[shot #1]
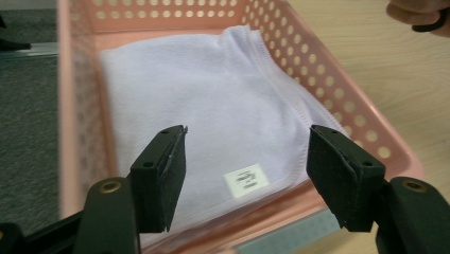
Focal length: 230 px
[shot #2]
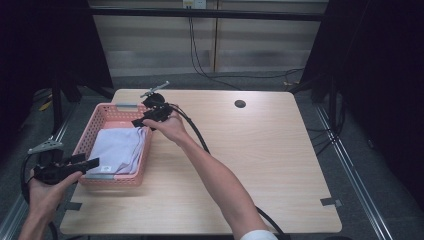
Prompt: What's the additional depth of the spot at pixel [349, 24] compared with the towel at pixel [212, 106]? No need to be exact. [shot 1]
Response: That's about 9 inches.

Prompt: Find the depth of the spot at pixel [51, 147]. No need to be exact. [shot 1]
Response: 33 inches or so.

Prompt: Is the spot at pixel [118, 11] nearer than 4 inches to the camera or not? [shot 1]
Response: nope

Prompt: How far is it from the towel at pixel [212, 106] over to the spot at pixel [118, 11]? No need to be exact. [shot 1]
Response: Around 7 inches, point to point.

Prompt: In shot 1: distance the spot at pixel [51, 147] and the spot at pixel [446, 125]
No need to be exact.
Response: Close to 43 inches.

